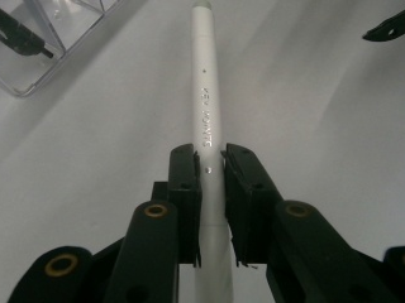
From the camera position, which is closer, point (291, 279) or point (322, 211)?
point (291, 279)

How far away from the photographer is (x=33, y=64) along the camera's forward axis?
0.578ft

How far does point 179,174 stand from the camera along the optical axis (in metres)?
0.082

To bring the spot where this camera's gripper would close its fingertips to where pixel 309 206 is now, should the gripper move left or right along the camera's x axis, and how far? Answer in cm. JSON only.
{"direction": "right", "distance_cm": 2.7}

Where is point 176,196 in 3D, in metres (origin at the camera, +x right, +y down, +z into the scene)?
(-0.007, 0.012, 0.075)

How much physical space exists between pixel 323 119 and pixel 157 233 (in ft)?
0.500

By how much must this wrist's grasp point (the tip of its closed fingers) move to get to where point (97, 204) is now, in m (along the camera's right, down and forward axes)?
(-0.060, 0.023, 0.037)

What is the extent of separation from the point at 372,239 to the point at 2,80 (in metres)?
0.244

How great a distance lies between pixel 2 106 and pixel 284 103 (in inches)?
7.11

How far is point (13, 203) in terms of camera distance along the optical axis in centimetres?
14.6

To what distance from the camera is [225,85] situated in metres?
0.184

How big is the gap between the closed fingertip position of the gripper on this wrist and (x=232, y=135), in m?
0.063

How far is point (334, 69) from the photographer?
7.69 inches

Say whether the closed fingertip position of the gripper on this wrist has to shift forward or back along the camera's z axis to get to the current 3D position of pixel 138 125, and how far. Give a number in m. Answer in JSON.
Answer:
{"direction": "forward", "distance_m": 0.055}

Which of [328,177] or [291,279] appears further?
[328,177]

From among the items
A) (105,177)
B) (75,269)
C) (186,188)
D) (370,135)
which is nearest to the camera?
(75,269)

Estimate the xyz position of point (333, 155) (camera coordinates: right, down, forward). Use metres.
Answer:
(0.079, 0.003, 0.173)

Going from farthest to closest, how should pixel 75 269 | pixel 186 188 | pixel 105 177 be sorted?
pixel 105 177
pixel 186 188
pixel 75 269

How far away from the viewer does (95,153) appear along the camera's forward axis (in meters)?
0.160

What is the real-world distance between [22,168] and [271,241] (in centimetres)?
14.7

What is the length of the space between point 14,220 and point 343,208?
0.185 m

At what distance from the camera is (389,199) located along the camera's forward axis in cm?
16.7

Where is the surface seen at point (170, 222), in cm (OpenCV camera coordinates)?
(-0.8, 1.7, 6.6)

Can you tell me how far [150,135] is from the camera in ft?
0.549

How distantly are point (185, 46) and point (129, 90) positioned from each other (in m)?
0.052

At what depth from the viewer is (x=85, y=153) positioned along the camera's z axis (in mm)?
160
